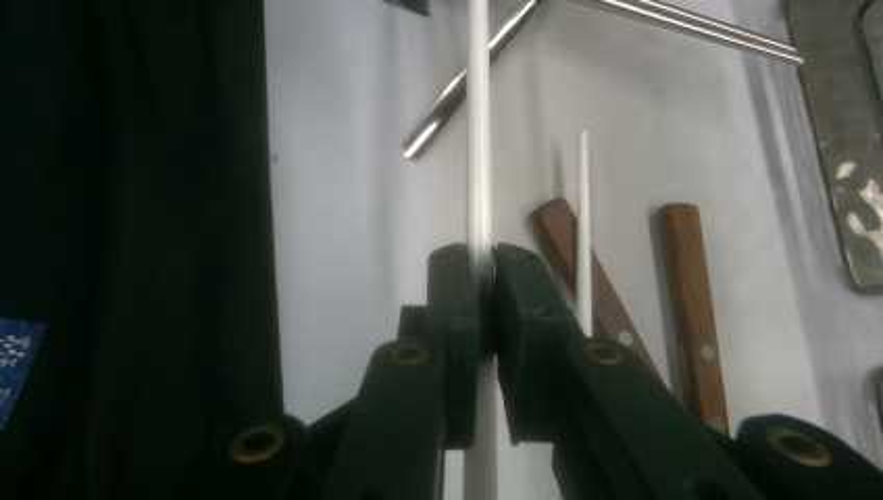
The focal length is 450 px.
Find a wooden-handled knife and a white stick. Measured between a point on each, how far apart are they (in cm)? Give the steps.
Wooden-handled knife: at (679, 215), depth ~ 18.7 cm
White stick: at (584, 211), depth ~ 17.9 cm
Gap across the image ~ 4.2 cm
Depth gap = 18.7 - 17.9 = 0.8 cm
Total distance = sqrt(gap across the image**2 + depth gap**2) = sqrt(4.2**2 + 0.8**2) = 4.3 cm
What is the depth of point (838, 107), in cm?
19.7
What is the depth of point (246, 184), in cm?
18.5
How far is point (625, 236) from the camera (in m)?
0.195
